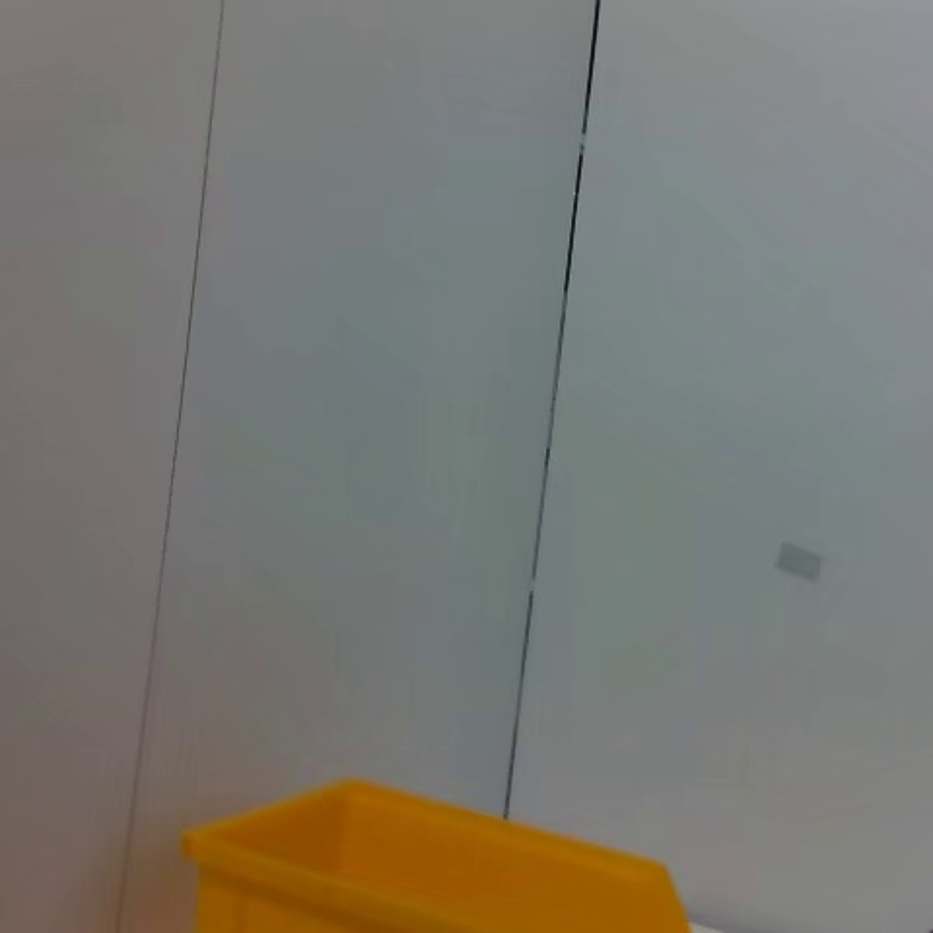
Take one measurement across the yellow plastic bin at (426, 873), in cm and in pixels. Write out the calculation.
Physical span ≈ 21.2 cm
Edges: (185, 857), (638, 857)
Span in the image = 638 - 185 = 453 px
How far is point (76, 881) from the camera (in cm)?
55.5
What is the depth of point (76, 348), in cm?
52.4
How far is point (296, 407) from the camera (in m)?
0.66
